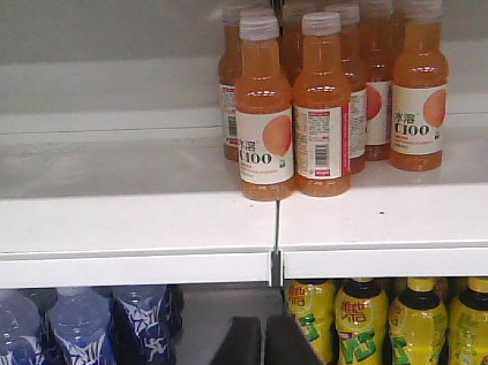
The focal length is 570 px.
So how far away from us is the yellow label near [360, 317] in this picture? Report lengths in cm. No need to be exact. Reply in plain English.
From the lens, the yellow label near [360, 317] is about 69cm away.

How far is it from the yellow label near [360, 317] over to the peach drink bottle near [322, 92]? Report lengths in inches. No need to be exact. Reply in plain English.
A string stretched from the yellow label near [360, 317] to the peach drink bottle near [322, 92] would measure 11in.

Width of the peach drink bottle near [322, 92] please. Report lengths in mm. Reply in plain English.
Edge to edge, the peach drink bottle near [322, 92] spans 59mm.

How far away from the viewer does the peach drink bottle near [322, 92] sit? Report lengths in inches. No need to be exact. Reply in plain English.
The distance from the camera to the peach drink bottle near [322, 92] is 24in.

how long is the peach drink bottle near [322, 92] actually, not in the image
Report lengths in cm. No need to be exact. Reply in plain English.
The object referred to as the peach drink bottle near [322, 92] is roughly 20cm long.

